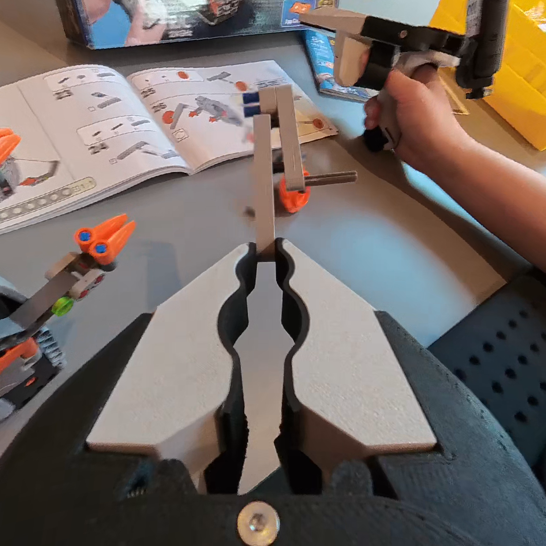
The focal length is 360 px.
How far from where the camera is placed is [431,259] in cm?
34.2

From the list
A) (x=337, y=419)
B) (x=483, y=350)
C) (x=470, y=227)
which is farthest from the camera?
(x=470, y=227)

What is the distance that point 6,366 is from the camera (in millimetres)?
134

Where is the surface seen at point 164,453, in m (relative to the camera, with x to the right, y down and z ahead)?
(-0.020, 0.032, 0.063)

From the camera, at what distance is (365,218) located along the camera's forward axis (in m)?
0.342

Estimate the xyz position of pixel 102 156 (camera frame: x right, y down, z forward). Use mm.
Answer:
(-127, -87, 265)

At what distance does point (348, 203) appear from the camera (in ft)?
1.132

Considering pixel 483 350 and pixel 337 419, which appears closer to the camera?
pixel 337 419

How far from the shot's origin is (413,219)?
363mm

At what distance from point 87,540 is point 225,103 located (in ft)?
1.208

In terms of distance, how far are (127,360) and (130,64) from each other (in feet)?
1.198

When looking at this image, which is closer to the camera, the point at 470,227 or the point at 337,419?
the point at 337,419

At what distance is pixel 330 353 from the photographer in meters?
0.083

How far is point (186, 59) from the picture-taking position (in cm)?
37.9

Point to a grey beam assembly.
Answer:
(271, 156)

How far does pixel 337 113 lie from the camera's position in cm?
41.6

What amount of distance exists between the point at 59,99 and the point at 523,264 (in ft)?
1.525

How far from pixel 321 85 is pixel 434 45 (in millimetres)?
138
